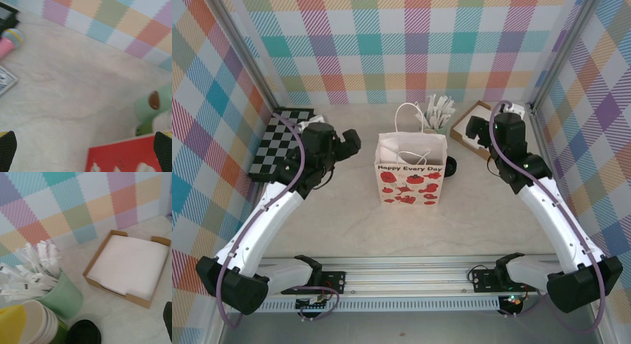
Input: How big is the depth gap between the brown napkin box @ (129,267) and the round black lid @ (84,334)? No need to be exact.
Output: 6cm
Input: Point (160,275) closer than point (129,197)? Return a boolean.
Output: true
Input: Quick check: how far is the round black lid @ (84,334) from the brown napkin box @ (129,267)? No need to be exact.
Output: 22cm
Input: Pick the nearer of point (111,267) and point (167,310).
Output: point (167,310)
